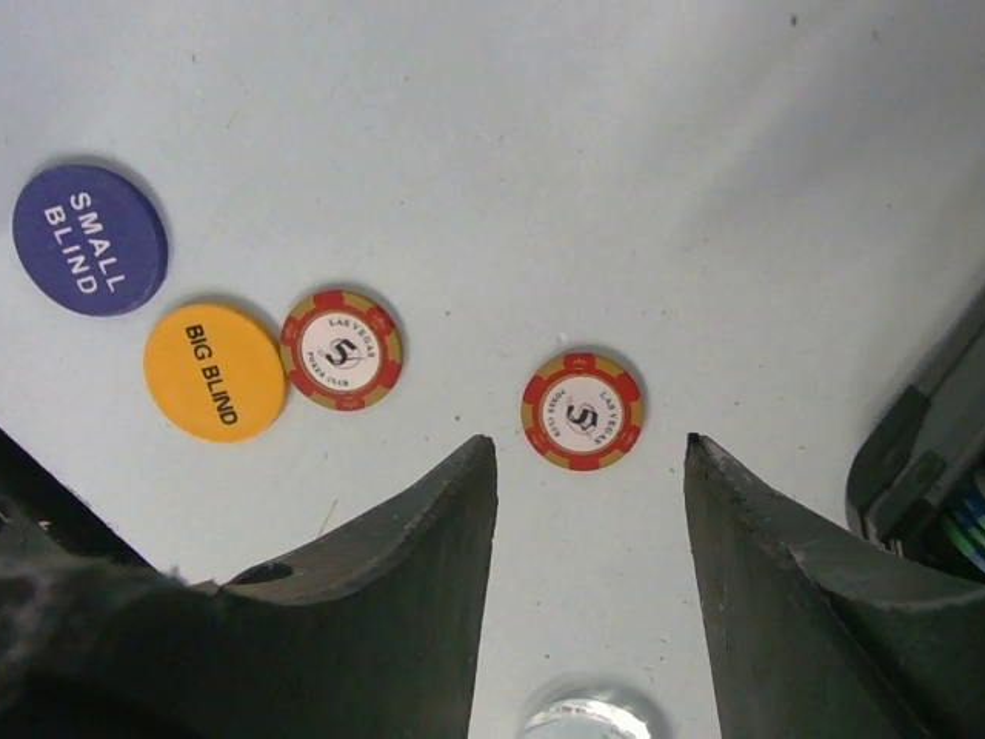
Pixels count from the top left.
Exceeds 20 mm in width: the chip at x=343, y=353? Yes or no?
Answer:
yes
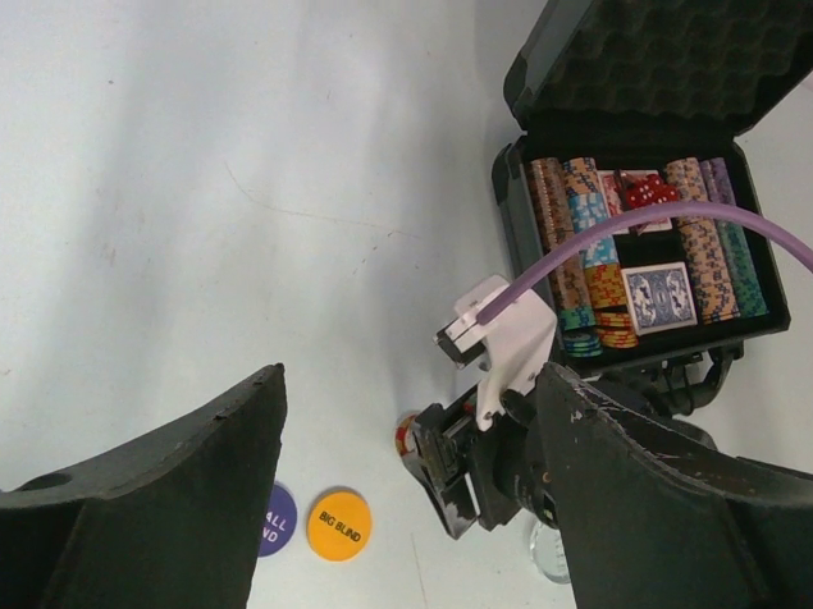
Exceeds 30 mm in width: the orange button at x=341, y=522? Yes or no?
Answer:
yes
